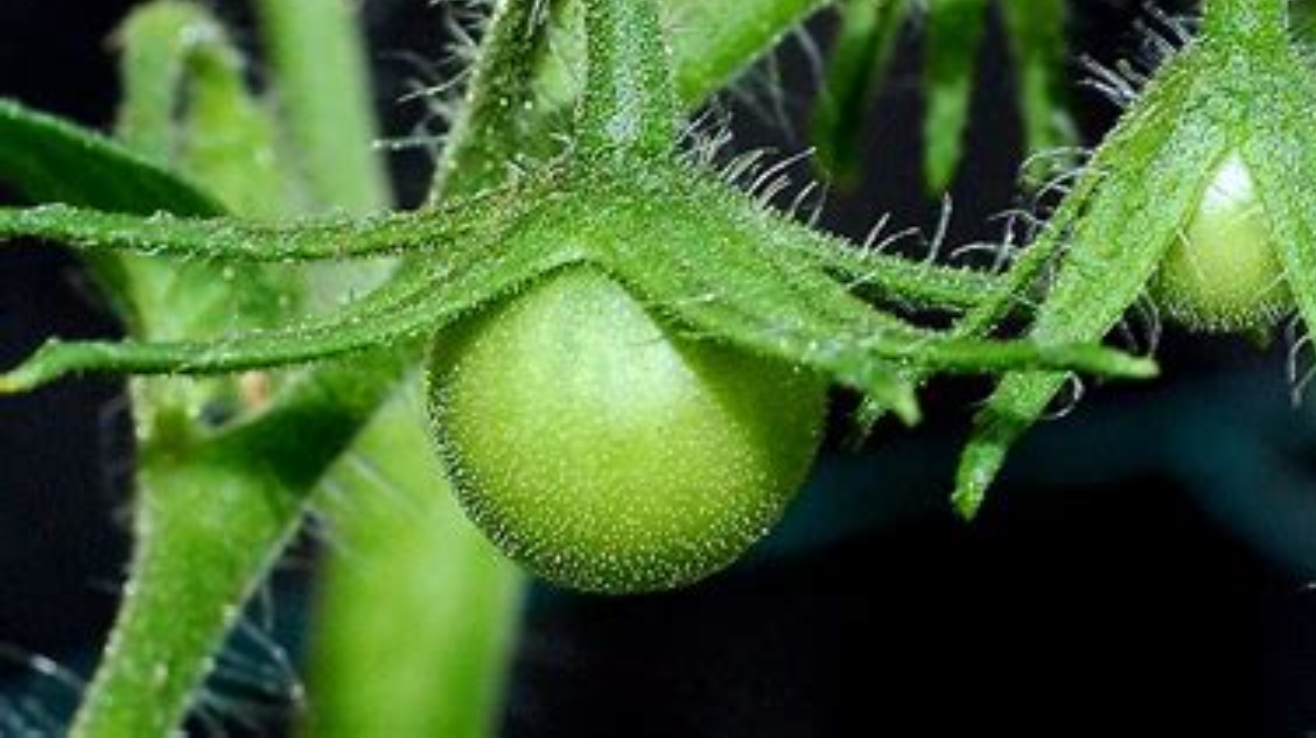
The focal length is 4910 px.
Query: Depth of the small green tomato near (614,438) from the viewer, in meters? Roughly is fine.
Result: About 0.12 meters.
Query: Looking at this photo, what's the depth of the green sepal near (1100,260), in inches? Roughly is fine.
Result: Close to 5 inches.
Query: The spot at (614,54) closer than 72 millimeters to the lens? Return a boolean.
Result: false
